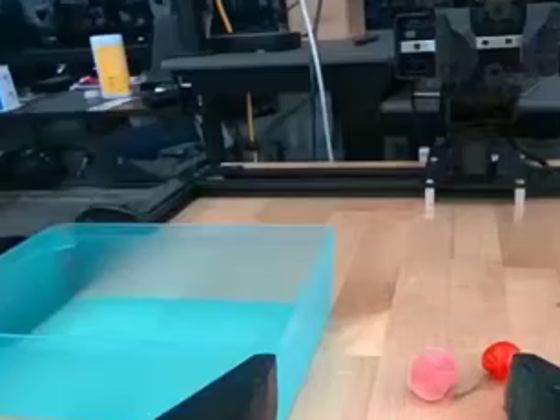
> What's the camera's distance to the pale pink fruit at (x=433, y=367) in cm? Reply in plain English.
The pale pink fruit at (x=433, y=367) sits about 36.5 centimetres away.
> Quick check: width of the pale pink fruit at (x=433, y=367) in cm? Reply in plain English.
Close to 2.9 centimetres.
